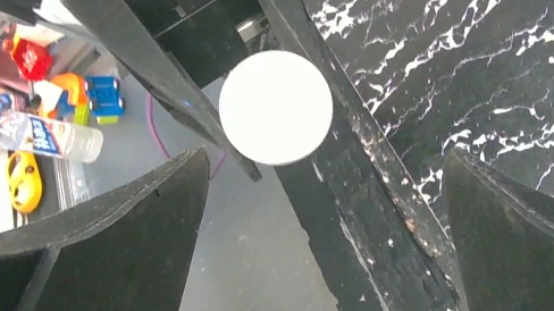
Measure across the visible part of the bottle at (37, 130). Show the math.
Actual span ≈ 5.9 cm
Edges: (34, 152), (39, 117)
Apparent span = √((39 − 34)² + (152 − 117)²) = 35 px
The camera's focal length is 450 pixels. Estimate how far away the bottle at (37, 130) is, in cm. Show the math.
Distance = focal length × actual span / apparent span = 450 × 5.9 / 35 = 75.9 cm
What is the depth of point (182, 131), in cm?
73.0
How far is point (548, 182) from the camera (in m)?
0.43
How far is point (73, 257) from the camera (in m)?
0.07
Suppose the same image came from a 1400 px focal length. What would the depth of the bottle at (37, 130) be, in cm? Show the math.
Distance = focal length × actual span / apparent span = 1400 × 5.9 / 35 = 236.0 cm
